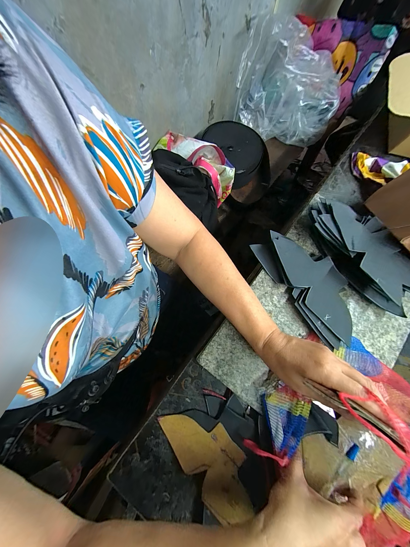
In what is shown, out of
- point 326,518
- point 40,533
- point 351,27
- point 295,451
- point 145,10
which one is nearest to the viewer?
point 40,533

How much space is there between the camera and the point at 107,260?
22.1 centimetres

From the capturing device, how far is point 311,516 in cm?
18.5

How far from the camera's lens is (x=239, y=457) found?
25.8 cm

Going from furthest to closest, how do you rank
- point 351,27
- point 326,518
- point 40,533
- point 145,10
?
point 351,27 > point 145,10 > point 326,518 > point 40,533

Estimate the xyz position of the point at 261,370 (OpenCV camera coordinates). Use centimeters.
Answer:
(9.3, 16.0, 28.9)

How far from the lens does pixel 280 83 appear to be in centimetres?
58.2

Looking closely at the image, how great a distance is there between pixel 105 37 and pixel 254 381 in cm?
66.9

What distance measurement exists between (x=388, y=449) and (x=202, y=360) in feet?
0.964

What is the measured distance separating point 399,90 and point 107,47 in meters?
0.599

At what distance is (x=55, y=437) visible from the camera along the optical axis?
64.3 cm

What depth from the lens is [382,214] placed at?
0.324 metres

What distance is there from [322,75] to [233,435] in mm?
1026

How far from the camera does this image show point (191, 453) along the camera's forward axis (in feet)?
0.882

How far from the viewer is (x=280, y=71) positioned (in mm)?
566

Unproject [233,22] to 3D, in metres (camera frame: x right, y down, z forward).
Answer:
(0.082, -0.734, 0.509)

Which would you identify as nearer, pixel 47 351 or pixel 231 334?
pixel 47 351

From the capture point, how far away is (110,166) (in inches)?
6.39

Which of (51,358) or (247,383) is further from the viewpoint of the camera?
(247,383)

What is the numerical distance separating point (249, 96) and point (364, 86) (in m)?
0.384

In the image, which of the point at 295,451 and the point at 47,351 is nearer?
the point at 47,351

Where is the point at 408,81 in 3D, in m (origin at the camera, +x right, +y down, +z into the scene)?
(0.429, -0.405, 0.367)

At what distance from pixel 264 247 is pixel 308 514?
337 mm
